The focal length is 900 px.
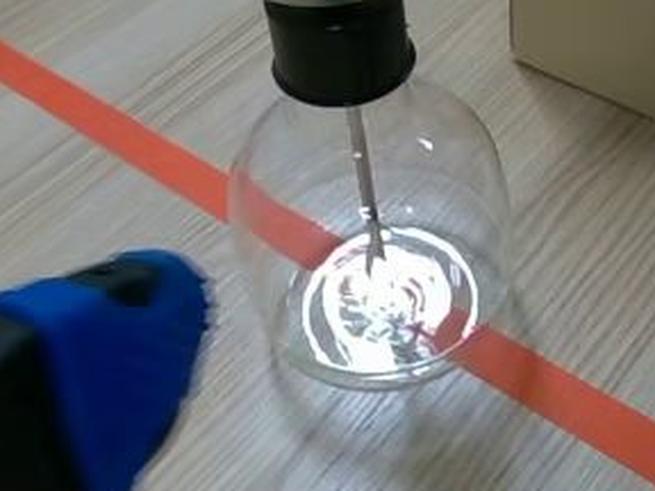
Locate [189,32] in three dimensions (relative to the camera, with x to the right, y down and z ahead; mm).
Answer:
(-68, -108, 471)

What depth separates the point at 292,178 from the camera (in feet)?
0.873

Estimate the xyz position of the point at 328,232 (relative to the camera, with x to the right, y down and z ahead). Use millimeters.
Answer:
(1, -4, 268)

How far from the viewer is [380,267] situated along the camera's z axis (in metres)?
0.274

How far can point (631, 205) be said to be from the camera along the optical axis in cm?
35.0

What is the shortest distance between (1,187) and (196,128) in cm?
8.7

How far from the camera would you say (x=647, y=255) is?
1.092ft

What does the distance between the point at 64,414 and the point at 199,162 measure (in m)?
0.319

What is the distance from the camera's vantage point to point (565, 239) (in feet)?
1.132

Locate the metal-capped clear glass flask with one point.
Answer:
(355,176)

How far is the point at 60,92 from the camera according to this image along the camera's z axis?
17.99 inches

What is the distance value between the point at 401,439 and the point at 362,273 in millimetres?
66

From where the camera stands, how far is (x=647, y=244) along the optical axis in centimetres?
33.7

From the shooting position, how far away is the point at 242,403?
0.325 metres

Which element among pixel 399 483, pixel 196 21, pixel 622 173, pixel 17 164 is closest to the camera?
pixel 399 483

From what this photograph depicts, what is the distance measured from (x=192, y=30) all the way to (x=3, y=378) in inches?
16.01

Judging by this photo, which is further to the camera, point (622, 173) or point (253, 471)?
point (622, 173)

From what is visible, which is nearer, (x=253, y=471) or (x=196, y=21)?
(x=253, y=471)
